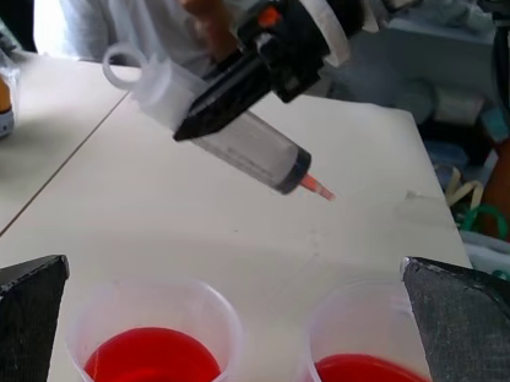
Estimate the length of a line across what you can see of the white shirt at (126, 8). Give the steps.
Actual span ~ 27.1 cm
Opposite edges: (34, 8), (182, 8)
Span in pixels = 182 - 34 = 148 px
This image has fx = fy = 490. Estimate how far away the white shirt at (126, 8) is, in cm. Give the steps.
Depth = focal length * actual span / span in pixels = 490 * 27.1 / 148 = 89.7 cm
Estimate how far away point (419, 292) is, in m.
0.092
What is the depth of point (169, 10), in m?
0.911
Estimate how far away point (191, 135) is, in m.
0.290
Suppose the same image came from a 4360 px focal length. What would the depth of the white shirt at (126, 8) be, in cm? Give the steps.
Depth = focal length * actual span / span in pixels = 4360 * 27.1 / 148 = 798.4 cm
